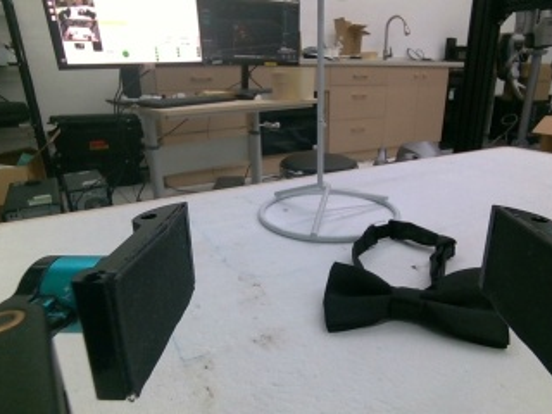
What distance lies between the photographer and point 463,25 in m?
3.516

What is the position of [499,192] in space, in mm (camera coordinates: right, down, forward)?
(260, -17, 417)

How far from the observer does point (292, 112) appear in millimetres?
2757

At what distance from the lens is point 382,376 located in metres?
0.173

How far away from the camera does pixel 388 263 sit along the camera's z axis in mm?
274

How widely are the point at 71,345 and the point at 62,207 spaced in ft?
4.351

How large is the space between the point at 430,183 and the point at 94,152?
8.294 ft

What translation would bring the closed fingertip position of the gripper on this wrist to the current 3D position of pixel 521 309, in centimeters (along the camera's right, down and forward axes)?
(3.8, 1.6, -3.2)

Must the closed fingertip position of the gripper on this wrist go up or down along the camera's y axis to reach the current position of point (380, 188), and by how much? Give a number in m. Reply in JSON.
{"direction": "up", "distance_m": 0.029}

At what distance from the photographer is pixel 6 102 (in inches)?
95.17

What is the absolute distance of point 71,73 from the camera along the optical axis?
265.4 centimetres

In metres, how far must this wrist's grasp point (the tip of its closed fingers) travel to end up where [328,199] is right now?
0.303

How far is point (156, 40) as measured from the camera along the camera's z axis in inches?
63.23

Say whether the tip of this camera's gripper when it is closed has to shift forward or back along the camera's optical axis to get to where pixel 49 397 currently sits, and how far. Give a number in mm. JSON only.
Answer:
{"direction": "back", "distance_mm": 68}

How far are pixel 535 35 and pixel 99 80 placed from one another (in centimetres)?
342.8

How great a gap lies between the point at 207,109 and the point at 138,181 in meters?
1.510

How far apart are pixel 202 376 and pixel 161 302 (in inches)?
4.51

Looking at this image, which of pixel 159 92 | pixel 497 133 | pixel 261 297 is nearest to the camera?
pixel 261 297

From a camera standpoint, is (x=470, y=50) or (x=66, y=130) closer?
(x=470, y=50)

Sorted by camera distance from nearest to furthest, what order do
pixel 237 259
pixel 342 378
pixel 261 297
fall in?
pixel 342 378 < pixel 261 297 < pixel 237 259

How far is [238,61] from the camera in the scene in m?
1.889

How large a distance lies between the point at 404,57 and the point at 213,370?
377.6 cm

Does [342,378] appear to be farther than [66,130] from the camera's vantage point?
No

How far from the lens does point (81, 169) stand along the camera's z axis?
255.5cm

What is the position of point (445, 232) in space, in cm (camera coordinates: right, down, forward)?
(15.0, 2.2, 32.1)

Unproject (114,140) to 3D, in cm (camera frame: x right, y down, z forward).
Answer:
(-105.8, -43.8, 253.9)

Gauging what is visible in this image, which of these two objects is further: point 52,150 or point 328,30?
point 328,30
